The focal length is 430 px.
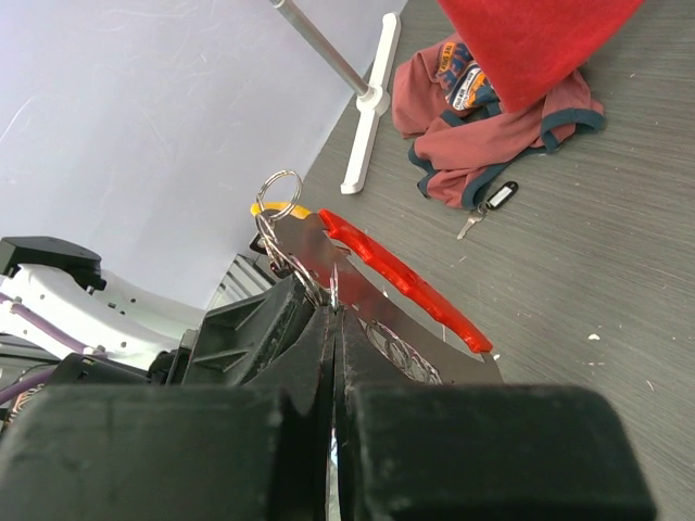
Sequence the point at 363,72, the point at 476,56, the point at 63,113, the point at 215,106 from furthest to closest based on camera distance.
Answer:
the point at 363,72, the point at 215,106, the point at 63,113, the point at 476,56

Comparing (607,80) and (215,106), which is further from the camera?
(215,106)

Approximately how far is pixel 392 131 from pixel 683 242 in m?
0.451

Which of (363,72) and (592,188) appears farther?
(363,72)

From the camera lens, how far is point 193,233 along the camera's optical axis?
0.833 metres

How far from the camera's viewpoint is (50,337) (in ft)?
1.154

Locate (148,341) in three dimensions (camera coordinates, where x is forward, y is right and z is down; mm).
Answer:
(345, -157, 62)

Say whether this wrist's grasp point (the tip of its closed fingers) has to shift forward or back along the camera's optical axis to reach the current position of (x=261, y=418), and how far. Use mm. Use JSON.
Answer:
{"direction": "back", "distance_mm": 114}

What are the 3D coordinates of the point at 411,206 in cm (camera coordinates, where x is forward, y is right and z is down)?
(65.8, 10.7, -9.0)

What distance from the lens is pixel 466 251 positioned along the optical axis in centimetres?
57.6

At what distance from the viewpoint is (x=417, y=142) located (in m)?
0.624

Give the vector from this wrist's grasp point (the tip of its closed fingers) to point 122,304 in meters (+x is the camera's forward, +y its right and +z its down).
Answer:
(0.316, -0.239, 0.025)

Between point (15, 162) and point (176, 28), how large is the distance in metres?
0.316

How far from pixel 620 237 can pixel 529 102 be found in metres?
0.177

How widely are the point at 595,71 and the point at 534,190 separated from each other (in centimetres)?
17.1

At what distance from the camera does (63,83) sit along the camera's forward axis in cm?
61.4

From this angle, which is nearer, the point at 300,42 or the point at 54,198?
the point at 54,198

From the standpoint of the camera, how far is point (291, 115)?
846 millimetres

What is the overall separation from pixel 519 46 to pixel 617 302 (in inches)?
10.93

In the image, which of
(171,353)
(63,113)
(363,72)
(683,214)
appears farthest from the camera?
(363,72)

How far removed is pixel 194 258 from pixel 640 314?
0.738 m

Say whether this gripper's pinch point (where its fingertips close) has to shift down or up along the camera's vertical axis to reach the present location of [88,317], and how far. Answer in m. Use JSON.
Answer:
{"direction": "down", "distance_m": 0.026}

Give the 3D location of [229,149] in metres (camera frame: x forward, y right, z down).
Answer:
(0.803, -0.211, -0.219)

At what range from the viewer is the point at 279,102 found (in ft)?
2.690

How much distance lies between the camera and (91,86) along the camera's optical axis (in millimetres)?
635

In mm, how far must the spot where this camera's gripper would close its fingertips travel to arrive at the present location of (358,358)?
55

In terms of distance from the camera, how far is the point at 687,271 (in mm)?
415
